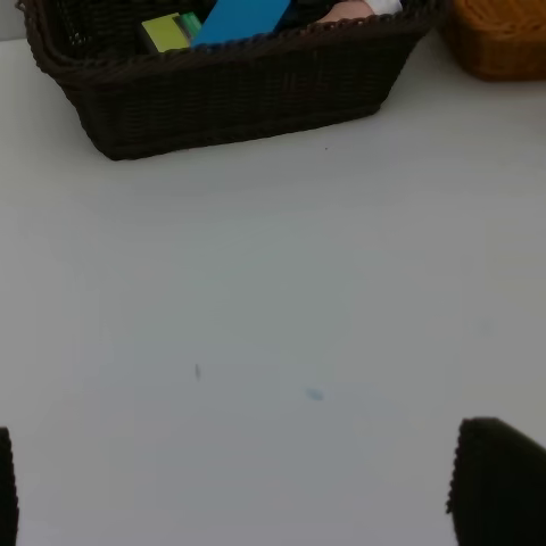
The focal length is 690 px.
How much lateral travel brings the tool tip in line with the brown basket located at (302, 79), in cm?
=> 6.2cm to the right
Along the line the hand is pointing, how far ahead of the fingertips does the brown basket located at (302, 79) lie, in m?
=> 0.406m
